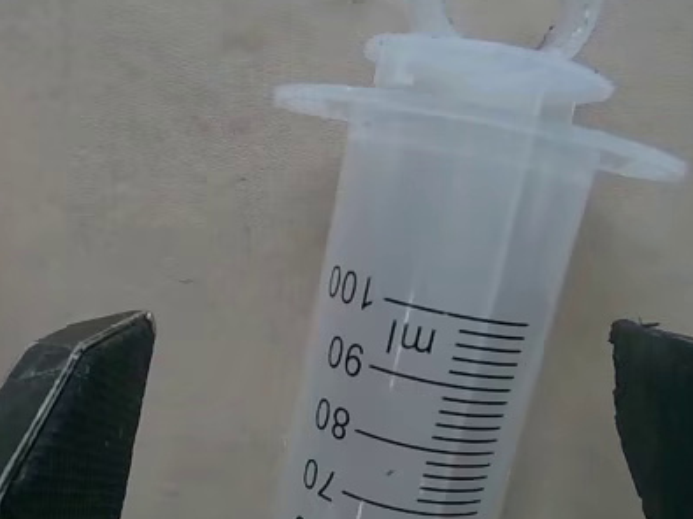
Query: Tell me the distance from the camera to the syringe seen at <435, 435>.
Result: roughly 4.0 in
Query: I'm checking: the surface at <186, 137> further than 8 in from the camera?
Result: nope
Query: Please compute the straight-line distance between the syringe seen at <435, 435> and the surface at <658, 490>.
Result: roughly 1.2 in
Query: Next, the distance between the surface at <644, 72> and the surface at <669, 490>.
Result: roughly 2.9 in
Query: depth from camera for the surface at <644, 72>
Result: roughly 4.9 in
